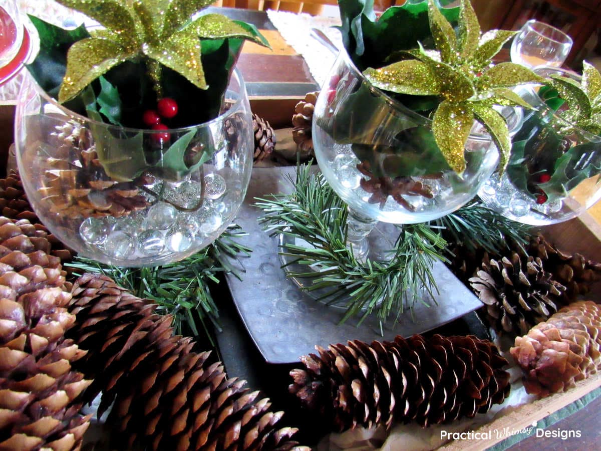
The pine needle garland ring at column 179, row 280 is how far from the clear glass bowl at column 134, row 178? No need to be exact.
10 cm.

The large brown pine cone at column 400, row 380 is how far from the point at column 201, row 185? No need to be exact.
16 cm.

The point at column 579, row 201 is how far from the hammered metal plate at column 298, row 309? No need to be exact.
22 cm.

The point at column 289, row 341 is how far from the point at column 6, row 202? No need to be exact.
19 cm.

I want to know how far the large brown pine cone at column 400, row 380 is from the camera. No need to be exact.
35 cm.

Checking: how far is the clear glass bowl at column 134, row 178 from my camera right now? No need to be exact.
32 cm.

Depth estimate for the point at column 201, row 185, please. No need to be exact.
35 cm.

